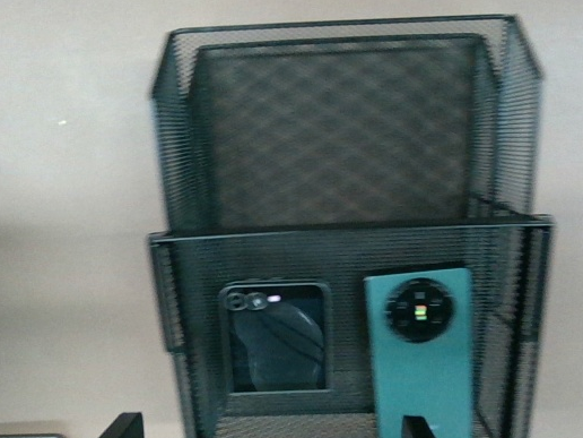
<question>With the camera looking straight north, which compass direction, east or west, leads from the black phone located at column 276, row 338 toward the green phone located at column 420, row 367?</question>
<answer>east</answer>
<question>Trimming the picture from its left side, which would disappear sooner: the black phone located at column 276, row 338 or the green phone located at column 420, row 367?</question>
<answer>the black phone</answer>
